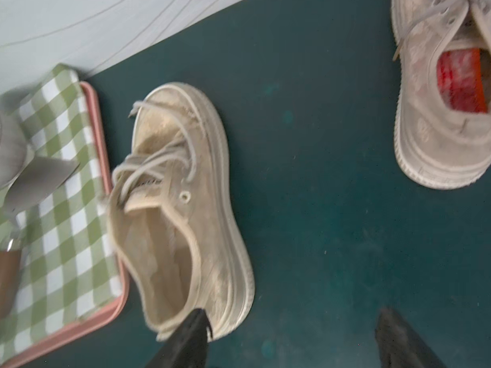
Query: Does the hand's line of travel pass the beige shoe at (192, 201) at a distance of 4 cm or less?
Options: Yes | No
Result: No
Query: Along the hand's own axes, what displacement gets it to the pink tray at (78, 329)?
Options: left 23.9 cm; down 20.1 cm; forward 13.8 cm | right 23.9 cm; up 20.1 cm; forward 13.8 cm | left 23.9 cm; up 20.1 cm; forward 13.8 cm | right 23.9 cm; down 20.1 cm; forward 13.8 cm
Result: left 23.9 cm; down 20.1 cm; forward 13.8 cm
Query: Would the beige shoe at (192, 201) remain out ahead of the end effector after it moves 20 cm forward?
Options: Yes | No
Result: No
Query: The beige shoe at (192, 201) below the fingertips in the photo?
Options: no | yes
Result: no
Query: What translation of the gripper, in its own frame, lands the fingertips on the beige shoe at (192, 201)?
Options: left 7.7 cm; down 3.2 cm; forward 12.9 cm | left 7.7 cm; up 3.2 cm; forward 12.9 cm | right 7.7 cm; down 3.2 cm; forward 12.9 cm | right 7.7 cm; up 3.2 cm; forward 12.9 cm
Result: left 7.7 cm; down 3.2 cm; forward 12.9 cm
